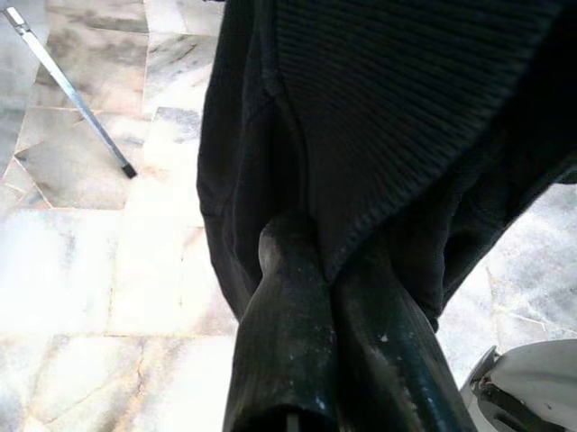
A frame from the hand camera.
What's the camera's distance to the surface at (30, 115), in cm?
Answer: Maybe 97.9 centimeters.
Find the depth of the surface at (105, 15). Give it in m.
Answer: Roughly 1.187 meters.
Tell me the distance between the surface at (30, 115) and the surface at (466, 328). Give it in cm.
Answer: They're about 122.1 centimeters apart.
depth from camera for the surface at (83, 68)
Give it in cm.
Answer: It's 106.8 centimeters away.
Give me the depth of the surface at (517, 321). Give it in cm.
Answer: Approximately 80.4 centimeters.
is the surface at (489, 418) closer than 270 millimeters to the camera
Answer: no
